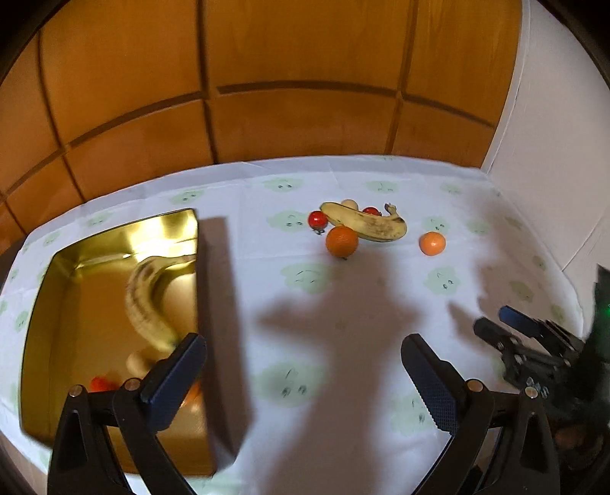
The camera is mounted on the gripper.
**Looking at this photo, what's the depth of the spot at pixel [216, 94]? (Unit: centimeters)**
32.3 centimeters

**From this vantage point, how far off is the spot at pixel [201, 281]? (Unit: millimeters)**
216 millimeters

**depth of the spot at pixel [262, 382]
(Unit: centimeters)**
19.3 centimeters

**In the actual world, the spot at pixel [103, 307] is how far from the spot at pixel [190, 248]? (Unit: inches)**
5.9 inches

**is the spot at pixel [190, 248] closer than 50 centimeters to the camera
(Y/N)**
Y

